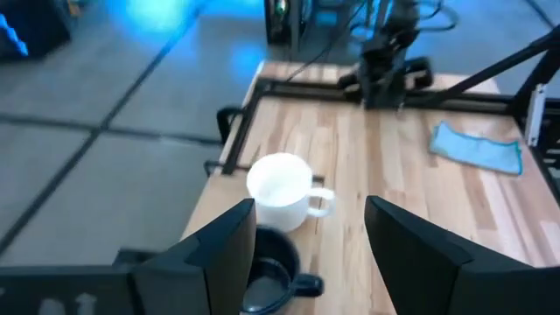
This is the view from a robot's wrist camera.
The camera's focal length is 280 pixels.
As shown by the wrist cam, the gripper reaches the dark mug at (x=276, y=283) in aim by moving down.
The forward distance from the fingertips along the gripper's axis to the white mug at (x=281, y=173) is 27.0 centimetres.
For the fingers to line up with the white mug at (x=281, y=173), the hand should shift 1.3 centimetres to the left.
